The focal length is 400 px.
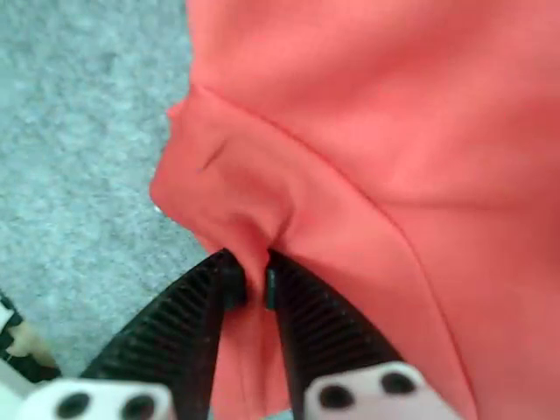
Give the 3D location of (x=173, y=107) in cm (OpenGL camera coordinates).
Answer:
(-2.5, 2.4, -9.7)

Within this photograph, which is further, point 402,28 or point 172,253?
point 172,253

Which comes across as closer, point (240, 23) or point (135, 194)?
point (240, 23)

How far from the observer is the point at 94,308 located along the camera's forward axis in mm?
140

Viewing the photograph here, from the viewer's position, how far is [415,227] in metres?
0.10

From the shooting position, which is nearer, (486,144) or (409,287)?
(486,144)

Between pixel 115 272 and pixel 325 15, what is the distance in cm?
10.0

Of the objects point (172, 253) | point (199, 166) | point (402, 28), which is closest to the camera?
point (402, 28)

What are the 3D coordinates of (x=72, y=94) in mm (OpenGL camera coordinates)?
(-50, 28, -99)

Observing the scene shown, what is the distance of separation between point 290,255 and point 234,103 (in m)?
0.05

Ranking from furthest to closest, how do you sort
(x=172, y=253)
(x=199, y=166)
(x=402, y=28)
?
(x=172, y=253)
(x=199, y=166)
(x=402, y=28)

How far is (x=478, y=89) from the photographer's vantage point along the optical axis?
83 millimetres

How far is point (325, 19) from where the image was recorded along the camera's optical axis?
0.08 m

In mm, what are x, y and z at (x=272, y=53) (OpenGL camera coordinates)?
(-1, 32, -83)

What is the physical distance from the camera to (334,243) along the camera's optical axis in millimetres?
108

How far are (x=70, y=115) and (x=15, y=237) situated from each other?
0.05 meters

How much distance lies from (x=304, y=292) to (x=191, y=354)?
3.2cm

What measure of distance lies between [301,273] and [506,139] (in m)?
0.06

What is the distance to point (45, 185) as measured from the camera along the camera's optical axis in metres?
0.12

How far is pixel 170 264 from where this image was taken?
12.4cm

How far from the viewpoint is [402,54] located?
8.1cm

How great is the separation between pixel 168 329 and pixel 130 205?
0.131 feet

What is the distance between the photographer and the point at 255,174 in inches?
3.94
